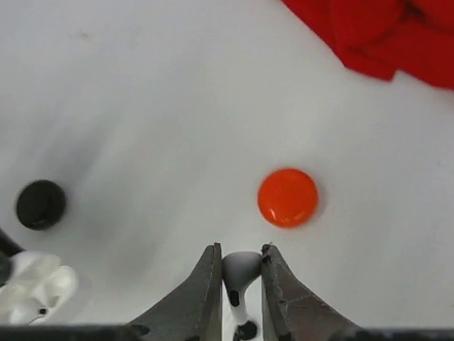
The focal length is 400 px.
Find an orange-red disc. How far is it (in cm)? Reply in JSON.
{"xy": [286, 193], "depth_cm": 31.5}
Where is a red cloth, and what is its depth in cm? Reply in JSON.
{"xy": [389, 14], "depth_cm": 31.8}
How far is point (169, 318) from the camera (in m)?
0.081
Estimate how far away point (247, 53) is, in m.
0.379
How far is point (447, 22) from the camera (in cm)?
30.8
